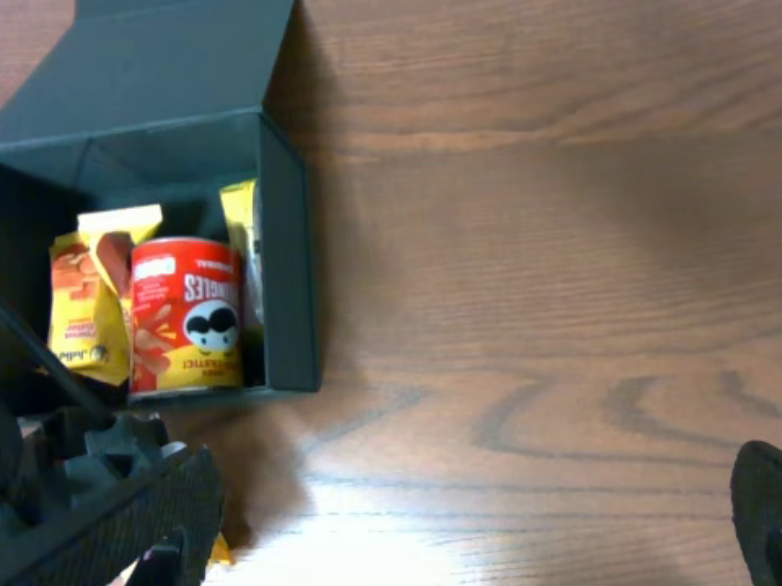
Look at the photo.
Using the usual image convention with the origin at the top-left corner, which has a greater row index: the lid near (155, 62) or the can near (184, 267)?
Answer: the can
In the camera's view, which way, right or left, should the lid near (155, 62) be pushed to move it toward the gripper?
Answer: right
